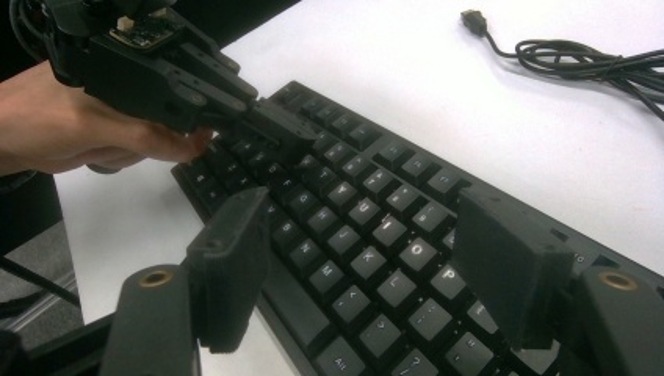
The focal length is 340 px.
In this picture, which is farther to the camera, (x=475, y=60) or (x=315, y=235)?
(x=475, y=60)

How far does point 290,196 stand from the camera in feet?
0.679

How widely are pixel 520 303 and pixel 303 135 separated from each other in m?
0.152

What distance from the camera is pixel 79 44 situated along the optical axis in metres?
0.150

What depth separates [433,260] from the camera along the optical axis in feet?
0.509

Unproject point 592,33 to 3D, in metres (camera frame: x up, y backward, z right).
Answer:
(0.119, -0.260, 0.201)

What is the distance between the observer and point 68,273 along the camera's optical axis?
1.155 m

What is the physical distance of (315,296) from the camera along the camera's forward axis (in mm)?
165

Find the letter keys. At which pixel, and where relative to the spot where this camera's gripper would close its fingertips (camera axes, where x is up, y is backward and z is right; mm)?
(364, 213), offset (-7, -69, 9)

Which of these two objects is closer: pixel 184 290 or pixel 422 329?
pixel 184 290

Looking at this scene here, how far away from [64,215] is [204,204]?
0.514 ft

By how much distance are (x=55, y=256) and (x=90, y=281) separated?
4.324 feet

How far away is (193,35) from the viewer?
20.3cm

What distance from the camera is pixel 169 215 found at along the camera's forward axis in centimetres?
25.5

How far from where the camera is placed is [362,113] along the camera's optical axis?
0.895ft

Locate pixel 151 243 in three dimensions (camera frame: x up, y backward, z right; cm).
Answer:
(-4.0, -24.2, -12.9)

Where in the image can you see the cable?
[581,58]

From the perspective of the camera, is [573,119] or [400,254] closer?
[400,254]

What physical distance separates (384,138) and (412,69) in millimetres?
109
